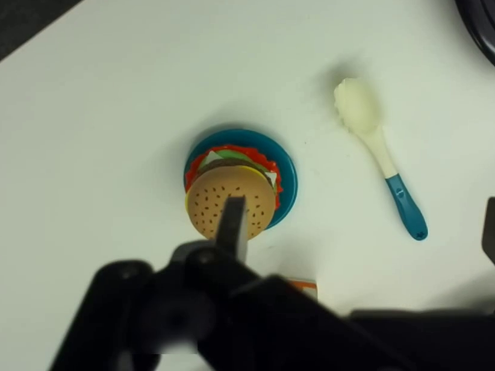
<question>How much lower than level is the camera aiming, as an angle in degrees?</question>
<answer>65</answer>
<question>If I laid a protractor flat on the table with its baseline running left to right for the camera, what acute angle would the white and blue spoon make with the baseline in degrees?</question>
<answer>58</answer>
